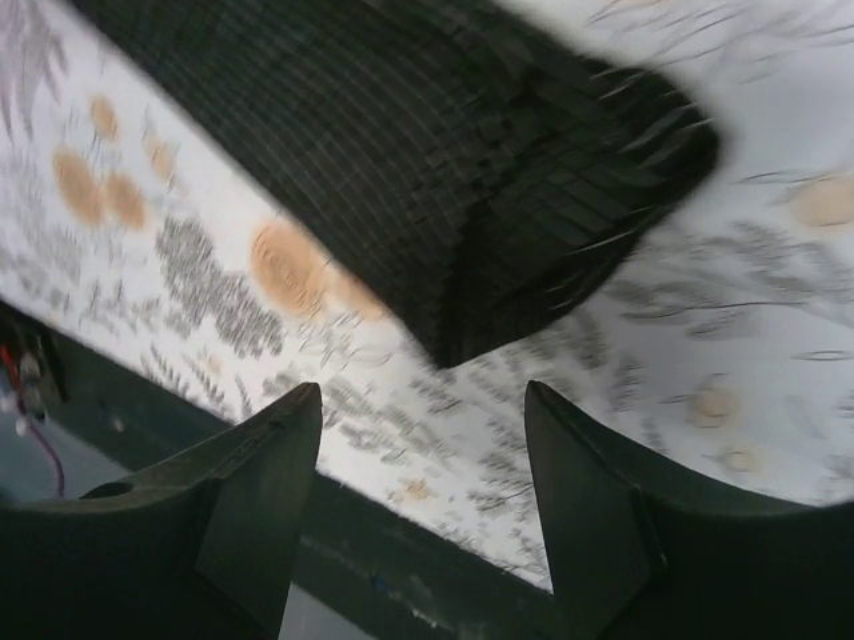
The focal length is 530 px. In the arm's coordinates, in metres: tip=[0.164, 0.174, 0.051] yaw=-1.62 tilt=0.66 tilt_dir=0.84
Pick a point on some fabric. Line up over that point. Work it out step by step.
Fabric: pixel (478, 167)
Going straight down, the gripper lands at: (467, 351)
Offset right in the image: about 0.006 m
Offset up in the image: about 0.060 m
Image right, in the arm's axes = (cos(yaw), sin(yaw)) = (cos(-1.62), sin(-1.62)) = (-0.049, -0.999)
Image up, in the arm's axes = (-sin(yaw), cos(yaw)) = (0.999, -0.049)
Move = offset right * image right + offset up * image up = 0.006 * (-0.049, -0.999) + 0.060 * (0.999, -0.049) = (0.060, -0.009) m
Target = tip + move = (0.164, 0.174) + (0.060, -0.009) = (0.224, 0.165) m
Length of the move = sqrt(0.060^2 + (-0.009)^2) = 0.061 m
Lined up before moving (within 0.02 m)? 0.061 >= 0.02, so no
